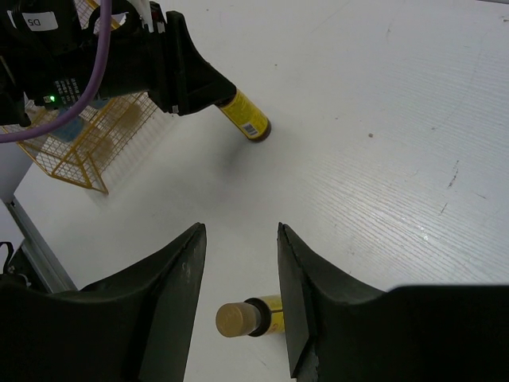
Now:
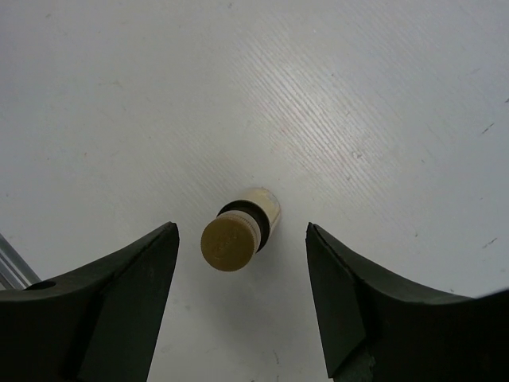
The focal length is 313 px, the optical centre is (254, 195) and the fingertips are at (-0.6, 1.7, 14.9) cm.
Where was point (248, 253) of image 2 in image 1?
[238, 327]
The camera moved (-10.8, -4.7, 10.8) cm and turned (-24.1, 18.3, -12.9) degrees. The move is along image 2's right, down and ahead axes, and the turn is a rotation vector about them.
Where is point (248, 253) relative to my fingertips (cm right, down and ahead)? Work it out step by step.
In image 1: (238, 327)
Lens distortion: small
Corrected for the turn = (238, 327) rotated by (24.1, -18.3, 12.9) degrees = (122, 175)
Shift in x = 122 - 248 = -126 px
Pixels from centre = 122 - 254 = -132 px
Depth = (focal length * move right - pixels from centre * move ahead) / shift = (313 * (-10.8) - (-132) * 10.8) / (-126) = (-3380.4 - (-1425.6)) / (-126) = -1954.8 / (-126) = 15.5 cm
Right of the camera = (x - centre x) * depth / focal length = (248 - 254) * 15.5 / 313 = -0.3 cm
Down from the camera = (y - centre y) * depth / focal length = (253 - 195) * 15.5 / 313 = 2.9 cm
From the fingertips = (right, down, depth) - fingertips = (-0.3, 2.9, 15.5) - (-0.6, 1.7, 14.9) = (0.3, 1.2, 0.6) cm
Between the fingers? maybe
